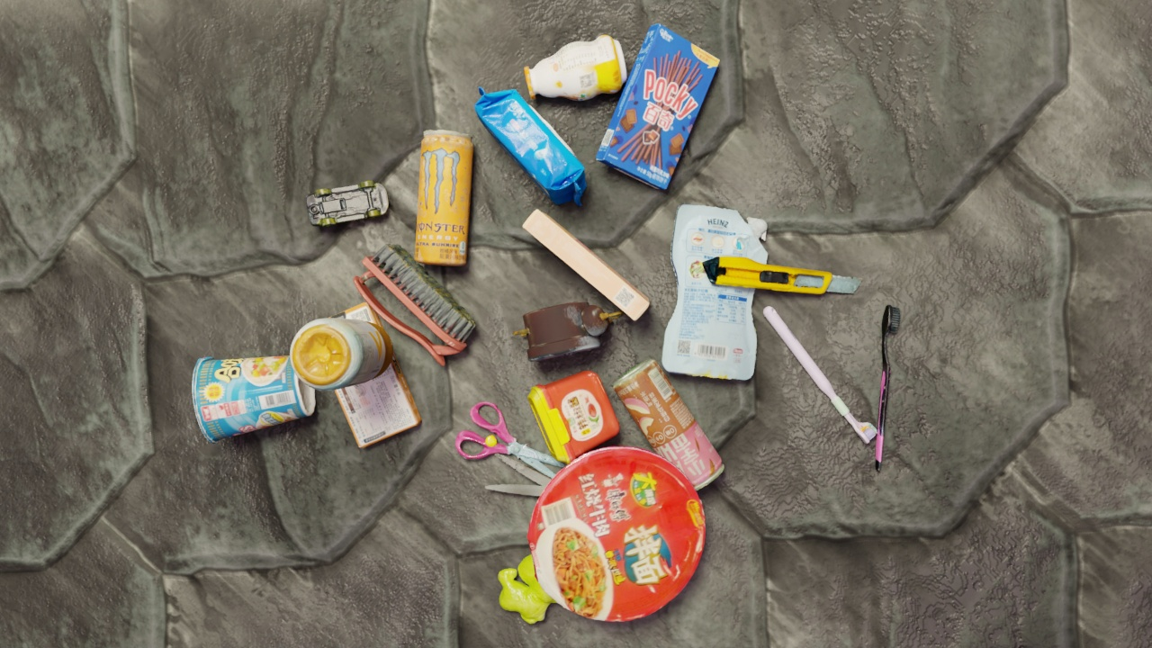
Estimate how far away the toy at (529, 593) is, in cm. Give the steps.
Edge pixels: (506, 568), (534, 624)
Physical size across the line of sight ≈ 7.2 cm
Size in the image = √((534 - 506)² + (624 - 568)²) = 63 px
Focal length ≈ 830 px
Depth = focal length · physical size / size in the image = 830 · 7.2 / 63 = 94.9 cm
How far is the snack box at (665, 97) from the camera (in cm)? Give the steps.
Edge pixels: (686, 39), (630, 176)
Physical size across the line of sight ≈ 16.2 cm
Size in the image = √((686 - 630)² + (176 - 39)²) = 148 px
Depth = focal length · physical size / size in the image = 830 · 16.2 / 148 = 90.9 cm
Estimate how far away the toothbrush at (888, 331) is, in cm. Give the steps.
Edge pixels: (889, 305), (880, 470)
Physical size across the line of sight ≈ 18.7 cm
Size in the image = √((889 - 880)² + (470 - 305)²) = 165 px
Depth = focal length · physical size / size in the image = 830 · 18.7 / 165 = 94.1 cm
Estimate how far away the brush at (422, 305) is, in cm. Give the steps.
Edge pixels: (364, 257), (465, 349)
Physical size across the line of sight ≈ 15.2 cm
Size in the image = √((465 - 364)² + (349 - 257)²) = 137 px
Depth = focal length · physical size / size in the image = 830 · 15.2 / 137 = 92.1 cm
